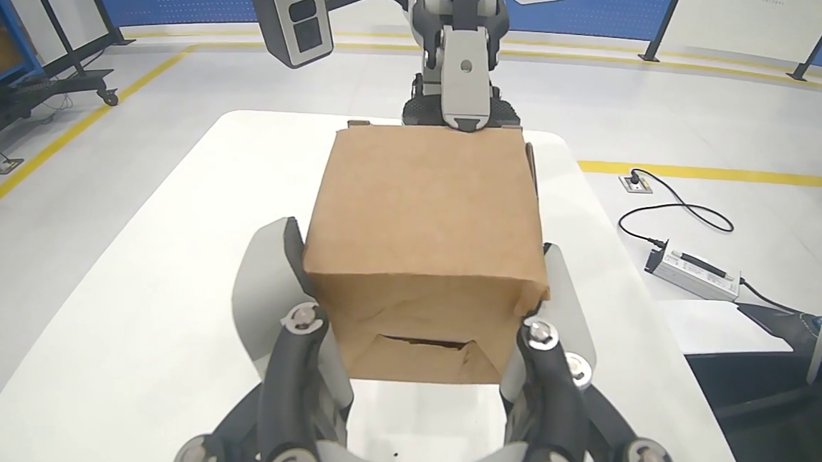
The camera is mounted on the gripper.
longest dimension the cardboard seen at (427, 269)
10.6 centimetres
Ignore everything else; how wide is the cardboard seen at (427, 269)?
7.1 centimetres
